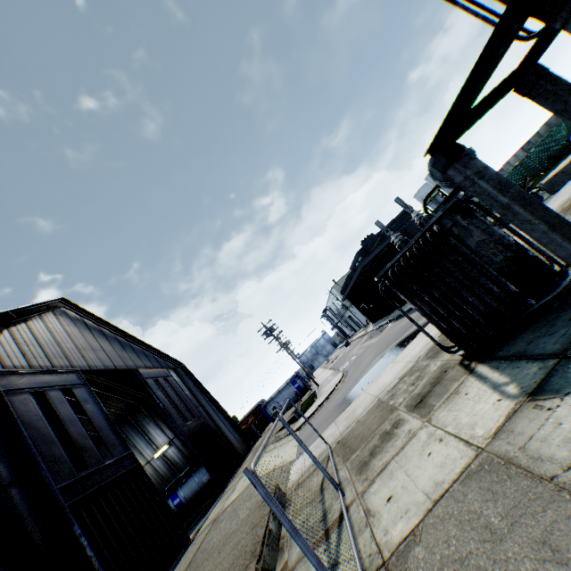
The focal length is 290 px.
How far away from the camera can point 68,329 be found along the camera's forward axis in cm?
1828

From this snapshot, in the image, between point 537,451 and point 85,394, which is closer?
point 537,451

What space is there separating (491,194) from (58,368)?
19.3 meters

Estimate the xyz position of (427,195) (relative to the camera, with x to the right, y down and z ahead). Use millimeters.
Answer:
(3699, -2331, 7422)

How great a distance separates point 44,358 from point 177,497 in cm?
1812

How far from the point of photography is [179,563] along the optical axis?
1140cm

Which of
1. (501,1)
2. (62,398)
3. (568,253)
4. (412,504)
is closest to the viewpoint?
(568,253)

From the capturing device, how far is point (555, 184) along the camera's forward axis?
1609 cm

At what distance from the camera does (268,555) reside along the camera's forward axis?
6.23 meters

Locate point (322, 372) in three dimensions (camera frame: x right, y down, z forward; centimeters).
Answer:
(607, 1425, 4678)

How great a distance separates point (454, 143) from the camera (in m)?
4.48

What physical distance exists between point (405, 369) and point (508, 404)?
617 cm

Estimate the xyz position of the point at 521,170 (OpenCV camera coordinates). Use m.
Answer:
(24.77, -12.03, 29.97)

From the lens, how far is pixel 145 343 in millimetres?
25828

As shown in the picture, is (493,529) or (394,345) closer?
(493,529)

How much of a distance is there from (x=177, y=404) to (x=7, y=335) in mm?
12144

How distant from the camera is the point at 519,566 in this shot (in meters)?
2.57

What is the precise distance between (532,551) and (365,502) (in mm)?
3375

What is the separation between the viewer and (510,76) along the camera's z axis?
16.1ft

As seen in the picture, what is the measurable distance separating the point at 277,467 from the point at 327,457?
219 inches

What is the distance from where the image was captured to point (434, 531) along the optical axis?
3.63 metres

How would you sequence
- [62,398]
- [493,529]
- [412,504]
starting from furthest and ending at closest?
1. [62,398]
2. [412,504]
3. [493,529]

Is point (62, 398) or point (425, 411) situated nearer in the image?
point (425, 411)
